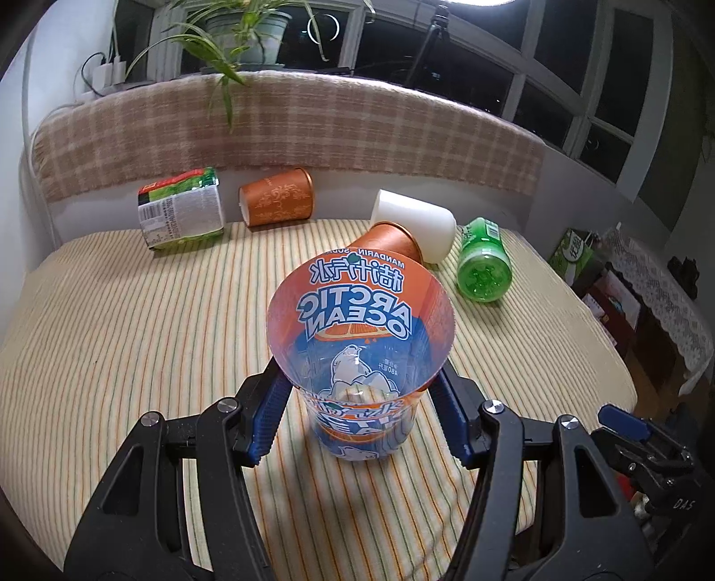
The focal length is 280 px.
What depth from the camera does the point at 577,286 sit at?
0.622 metres

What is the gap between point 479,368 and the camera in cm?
23.1

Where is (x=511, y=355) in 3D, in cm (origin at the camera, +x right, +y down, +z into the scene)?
(16.0, 7.6, 24.8)

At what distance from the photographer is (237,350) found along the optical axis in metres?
0.201

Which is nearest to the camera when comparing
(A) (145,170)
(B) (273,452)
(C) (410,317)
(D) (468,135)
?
(C) (410,317)

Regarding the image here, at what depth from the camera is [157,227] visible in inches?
8.90

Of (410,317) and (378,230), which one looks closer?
(410,317)

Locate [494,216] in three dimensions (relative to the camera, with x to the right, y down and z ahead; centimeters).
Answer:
(28.6, -13.8, 51.4)

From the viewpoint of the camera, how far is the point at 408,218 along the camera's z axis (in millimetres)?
289

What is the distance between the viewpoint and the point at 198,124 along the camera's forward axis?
25.7 centimetres

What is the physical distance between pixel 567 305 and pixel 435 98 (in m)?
0.368

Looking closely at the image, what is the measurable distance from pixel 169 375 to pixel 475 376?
10.21 inches

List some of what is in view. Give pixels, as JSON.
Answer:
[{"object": "clear plastic Arctic Ocean cup", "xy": [361, 353]}]

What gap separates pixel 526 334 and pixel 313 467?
0.869 ft

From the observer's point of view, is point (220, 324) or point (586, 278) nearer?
point (220, 324)

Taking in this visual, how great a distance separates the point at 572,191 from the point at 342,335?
740 mm

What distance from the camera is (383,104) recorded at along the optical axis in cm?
31.0

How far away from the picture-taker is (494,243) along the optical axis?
0.948 ft
